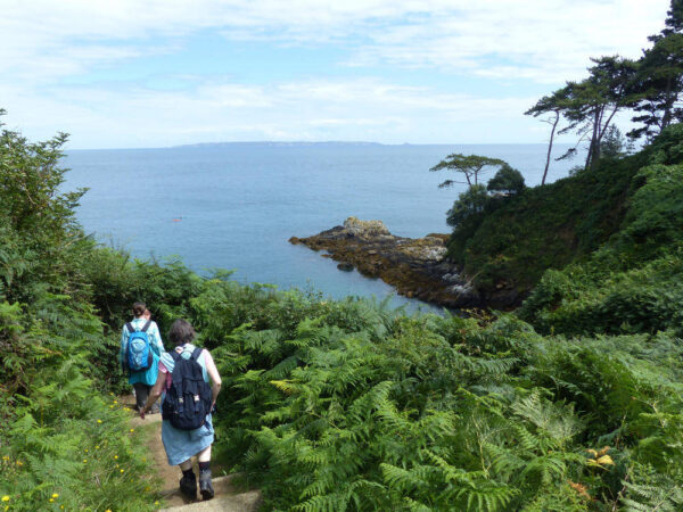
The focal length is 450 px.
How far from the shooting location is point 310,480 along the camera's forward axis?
12.6 feet

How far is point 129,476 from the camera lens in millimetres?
4762

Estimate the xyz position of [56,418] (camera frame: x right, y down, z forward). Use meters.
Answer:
(-3.49, 1.99, 5.46)

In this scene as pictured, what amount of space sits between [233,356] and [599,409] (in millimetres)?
4943

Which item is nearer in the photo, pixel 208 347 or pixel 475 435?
pixel 475 435

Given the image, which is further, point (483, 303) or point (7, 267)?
point (483, 303)

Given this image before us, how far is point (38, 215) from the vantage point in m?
7.56

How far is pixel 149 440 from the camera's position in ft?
19.8

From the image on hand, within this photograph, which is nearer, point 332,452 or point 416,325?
point 332,452

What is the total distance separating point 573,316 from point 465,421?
282 inches

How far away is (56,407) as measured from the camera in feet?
18.3

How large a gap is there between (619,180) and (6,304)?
32.2m

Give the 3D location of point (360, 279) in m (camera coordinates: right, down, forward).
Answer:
(1.80, 2.24, 42.84)

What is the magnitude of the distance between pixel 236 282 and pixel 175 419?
5.44 metres

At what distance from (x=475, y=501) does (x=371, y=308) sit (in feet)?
14.4

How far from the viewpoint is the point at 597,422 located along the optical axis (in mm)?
3990

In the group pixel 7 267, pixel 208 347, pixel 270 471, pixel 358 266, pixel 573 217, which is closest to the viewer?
pixel 270 471

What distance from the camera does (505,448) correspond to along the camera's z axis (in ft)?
11.3

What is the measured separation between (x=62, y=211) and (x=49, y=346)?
2898mm

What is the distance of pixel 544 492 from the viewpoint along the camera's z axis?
3.03 metres

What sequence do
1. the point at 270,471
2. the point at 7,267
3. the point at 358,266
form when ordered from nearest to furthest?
the point at 270,471
the point at 7,267
the point at 358,266

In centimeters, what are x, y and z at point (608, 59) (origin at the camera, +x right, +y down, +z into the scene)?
(2311, -1700, 3866)

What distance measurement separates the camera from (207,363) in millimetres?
4738
